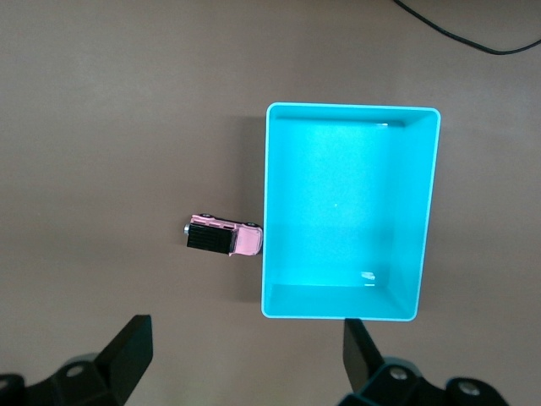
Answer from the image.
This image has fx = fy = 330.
Q: ok so the cyan bin at (x=351, y=109) and the pink jeep toy at (x=224, y=238), which one is further away from the camera in this shot
A: pink jeep toy
Q: ok so the spot at (x=117, y=388) and the spot at (x=428, y=258), which one is further away from the camera in this shot
A: spot at (x=428, y=258)
Q: Q: distance between the pink jeep toy at (x=224, y=238) and the cyan bin at (x=351, y=109) in mm? Leave out the unit.
A: 280
Q: What depth does the camera see the spot at (x=230, y=316) at in mm? Leave out the unit.
A: 615
Q: At what distance from the camera does the spot at (x=192, y=313) appear in mm? Leave out the unit.
A: 614
